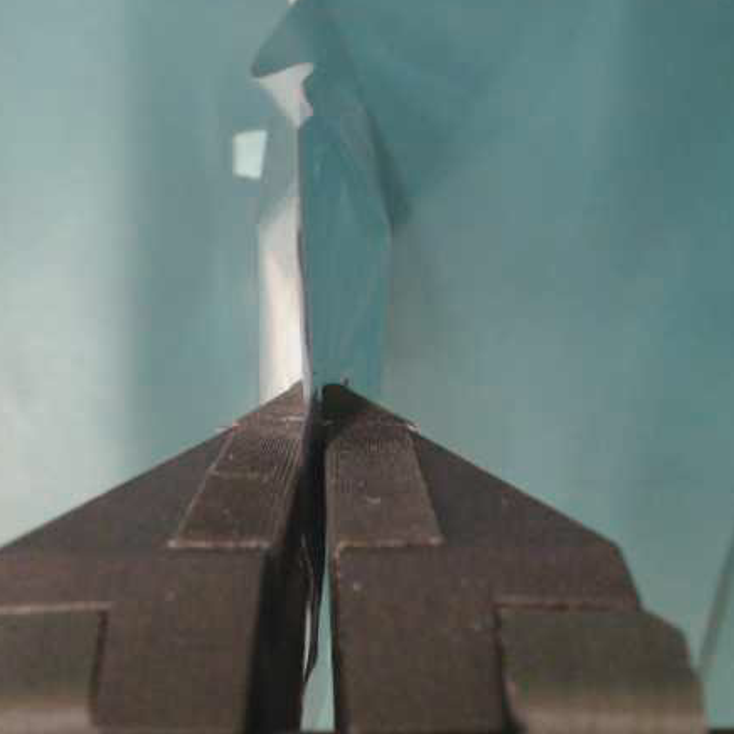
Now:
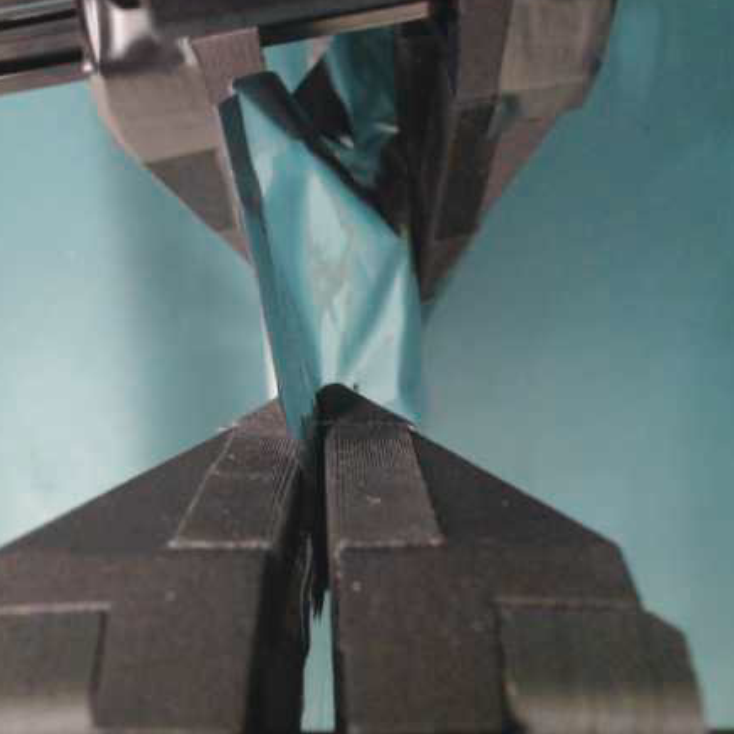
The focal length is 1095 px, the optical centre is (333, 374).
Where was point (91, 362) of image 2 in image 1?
[82, 277]
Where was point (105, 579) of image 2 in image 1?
on the gripper
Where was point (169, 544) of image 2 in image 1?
on the gripper
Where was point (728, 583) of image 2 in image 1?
[658, 545]
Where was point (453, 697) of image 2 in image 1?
on the gripper
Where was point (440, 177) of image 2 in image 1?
moved
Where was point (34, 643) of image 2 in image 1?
on the gripper
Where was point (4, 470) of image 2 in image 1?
out of view
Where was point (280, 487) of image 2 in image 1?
on the gripper
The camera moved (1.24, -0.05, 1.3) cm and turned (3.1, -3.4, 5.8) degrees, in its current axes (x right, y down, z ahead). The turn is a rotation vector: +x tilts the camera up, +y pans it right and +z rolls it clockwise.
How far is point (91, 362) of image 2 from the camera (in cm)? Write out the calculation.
In image 1: (82, 277)
Lens distortion: small
Corrected for the turn = (82, 277) rotated by (-3.1, 3.4, -5.8) degrees = (145, 359)
Parallax in x = 145 - 91 = 54 px
Pixels from centre = 145 - 333 = -188 px
Depth = (focal length × move right - pixels from centre × move ahead) / parallax = (1095 × 1.24 - (-188) × 1.3) / 54 = (1357.8 - (-244.4)) / 54 = 1602.2 / 54 = 29.7 cm
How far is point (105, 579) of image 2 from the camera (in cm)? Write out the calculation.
In image 1: it moves with the camera, so can't triangulate
Depth ≈ 8.5 cm
